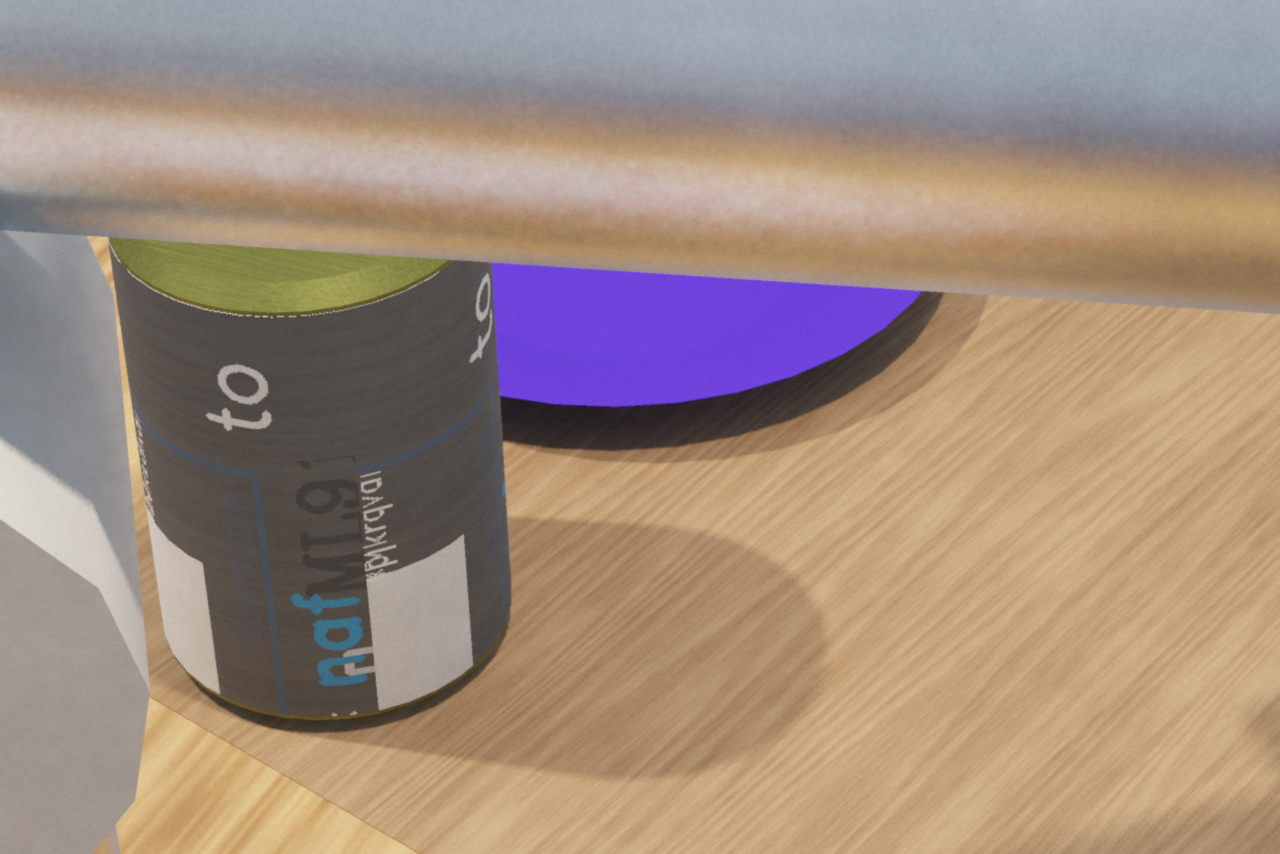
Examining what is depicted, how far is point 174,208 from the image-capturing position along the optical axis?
43.3 centimetres

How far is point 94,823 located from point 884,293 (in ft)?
1.19

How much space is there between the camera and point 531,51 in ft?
1.42

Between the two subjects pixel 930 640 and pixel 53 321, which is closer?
pixel 53 321

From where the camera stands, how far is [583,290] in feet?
2.63

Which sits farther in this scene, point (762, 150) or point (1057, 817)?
point (1057, 817)

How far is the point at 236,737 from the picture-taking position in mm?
686

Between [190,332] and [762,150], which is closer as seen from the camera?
[762,150]

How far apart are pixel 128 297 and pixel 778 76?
0.749 feet

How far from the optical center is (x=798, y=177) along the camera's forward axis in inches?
17.86

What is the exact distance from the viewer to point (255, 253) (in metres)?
0.63

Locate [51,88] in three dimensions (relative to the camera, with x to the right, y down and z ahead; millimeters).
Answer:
(-72, -42, 413)

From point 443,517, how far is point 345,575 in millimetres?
23

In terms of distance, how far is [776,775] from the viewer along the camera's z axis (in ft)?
2.21

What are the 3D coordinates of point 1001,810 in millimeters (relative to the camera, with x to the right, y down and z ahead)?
(72, 76, 664)

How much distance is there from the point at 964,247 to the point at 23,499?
136mm

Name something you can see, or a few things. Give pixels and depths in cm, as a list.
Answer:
- can [318, 469]: 64.5 cm

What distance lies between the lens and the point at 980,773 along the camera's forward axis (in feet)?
2.21
